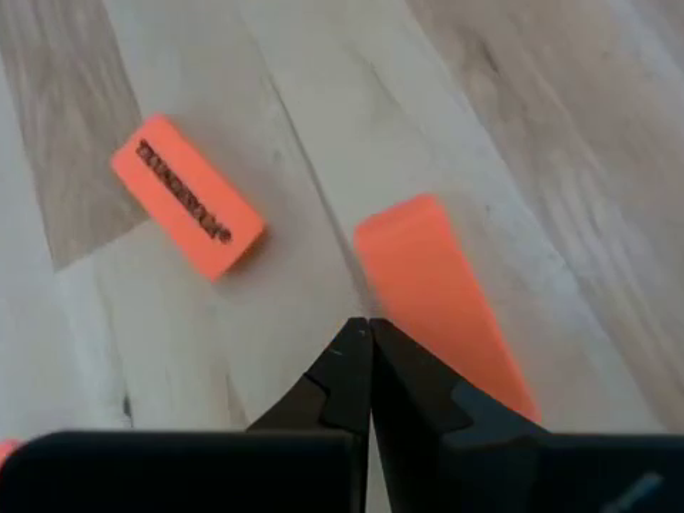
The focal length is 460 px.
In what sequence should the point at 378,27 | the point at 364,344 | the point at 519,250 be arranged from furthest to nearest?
the point at 378,27 > the point at 519,250 > the point at 364,344

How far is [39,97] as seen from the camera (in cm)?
16.0

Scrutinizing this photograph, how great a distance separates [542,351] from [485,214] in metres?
0.034

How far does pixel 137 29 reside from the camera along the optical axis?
0.154 meters

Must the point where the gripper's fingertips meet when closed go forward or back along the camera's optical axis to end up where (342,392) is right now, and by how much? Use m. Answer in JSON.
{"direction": "back", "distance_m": 0.040}

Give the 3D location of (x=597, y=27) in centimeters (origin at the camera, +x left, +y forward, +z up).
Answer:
(-6.2, 11.5, 5.6)

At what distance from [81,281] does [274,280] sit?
0.064 m

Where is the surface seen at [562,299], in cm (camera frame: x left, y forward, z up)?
(-4.9, 10.6, -1.0)

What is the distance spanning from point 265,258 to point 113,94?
0.268 ft

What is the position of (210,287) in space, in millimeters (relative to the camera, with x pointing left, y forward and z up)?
(37, 129, -9)

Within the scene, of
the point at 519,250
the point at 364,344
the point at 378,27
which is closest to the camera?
the point at 364,344

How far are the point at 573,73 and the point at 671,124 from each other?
0.025 meters

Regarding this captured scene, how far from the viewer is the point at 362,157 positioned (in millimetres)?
125

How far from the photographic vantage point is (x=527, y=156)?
0.374 ft

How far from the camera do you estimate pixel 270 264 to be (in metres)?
0.126

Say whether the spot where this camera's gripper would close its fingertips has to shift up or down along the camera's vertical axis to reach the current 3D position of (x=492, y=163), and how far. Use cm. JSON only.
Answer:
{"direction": "up", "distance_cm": 4.2}

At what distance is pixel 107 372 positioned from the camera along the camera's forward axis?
0.434 feet

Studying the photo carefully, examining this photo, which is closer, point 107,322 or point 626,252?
point 626,252

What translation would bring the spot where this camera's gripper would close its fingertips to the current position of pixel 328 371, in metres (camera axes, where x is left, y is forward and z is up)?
(0.009, -0.032, 0.000)

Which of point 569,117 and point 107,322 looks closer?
point 569,117

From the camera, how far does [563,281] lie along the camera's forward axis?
0.106 metres

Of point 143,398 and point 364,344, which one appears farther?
point 143,398

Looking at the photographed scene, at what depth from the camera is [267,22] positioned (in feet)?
0.463

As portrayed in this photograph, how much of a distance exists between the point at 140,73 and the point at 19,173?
0.055m

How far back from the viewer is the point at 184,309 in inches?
5.10

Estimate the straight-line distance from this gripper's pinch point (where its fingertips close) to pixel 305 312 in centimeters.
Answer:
2.0

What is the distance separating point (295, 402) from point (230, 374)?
0.062m
